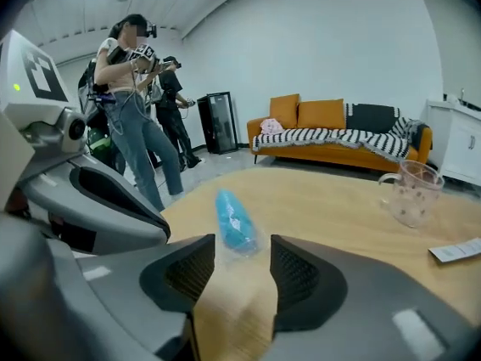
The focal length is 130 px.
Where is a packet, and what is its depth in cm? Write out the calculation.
Location: (233, 219)
Endpoints: (218, 230), (249, 215)
Size in pixels = sqrt((249 - 218)^2 + (230 - 215)^2) = 34 px
Physical size ≈ 5.2 cm
Depth = focal length * physical size / size in pixels = 130 * 5.2 / 34 = 19.9 cm
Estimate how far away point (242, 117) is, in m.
2.147
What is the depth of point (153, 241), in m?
0.078
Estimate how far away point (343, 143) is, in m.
0.852
